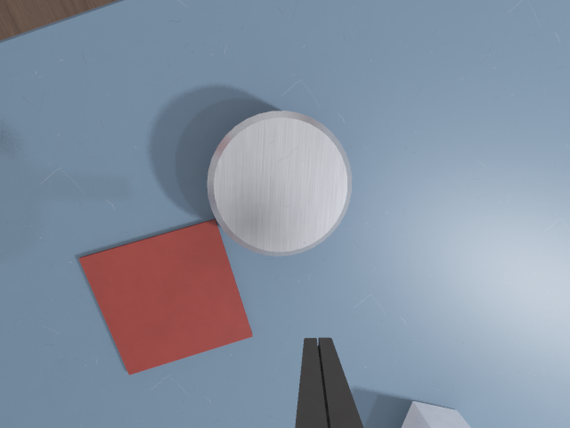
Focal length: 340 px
Q1. Give the depth of the can located at 279,183 relative to the camera. Answer in cm. Digits only.
A1. 19.4

Q2. What's the distance to the tile located at 168,296 from the camera position in cm? Digits only.
A2. 23.2

Q3. Give the depth of the point at 244,264 relative to the camera. Answer in cm. Digits only.
A3. 23.7

Q4. Where along the depth axis is the point at 547,147, counting from the camera in cm? Digits only.
A4. 24.9

Q5. quick q: the point at 445,189 under 13 cm from the cam?
A5. no

